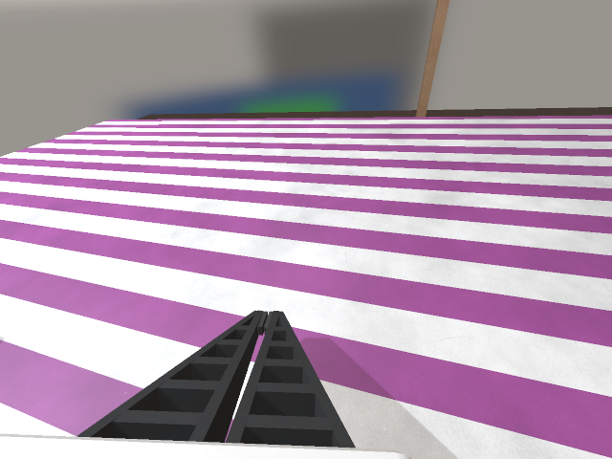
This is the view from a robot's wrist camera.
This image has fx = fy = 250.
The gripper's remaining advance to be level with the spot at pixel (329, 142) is 31.3 cm.
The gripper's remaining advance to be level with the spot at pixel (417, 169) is 20.3 cm.
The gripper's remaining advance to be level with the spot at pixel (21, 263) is 9.2 cm.
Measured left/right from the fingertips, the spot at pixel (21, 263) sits 24.8 cm left.
